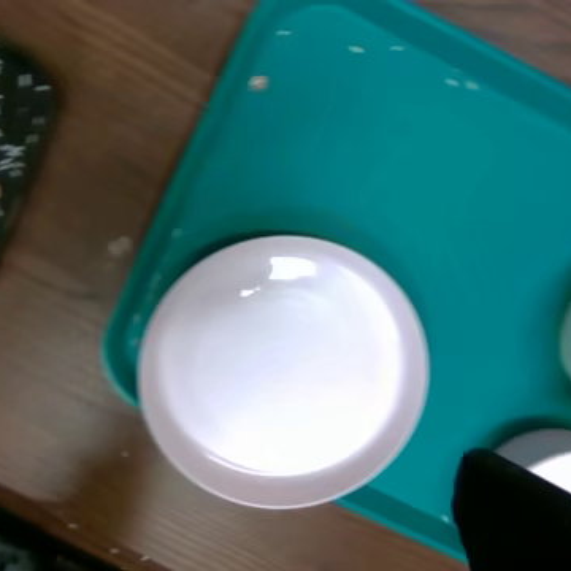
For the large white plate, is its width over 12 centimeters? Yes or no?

Yes.

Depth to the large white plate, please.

Judging by eye, the large white plate is 35.1 centimeters from the camera.

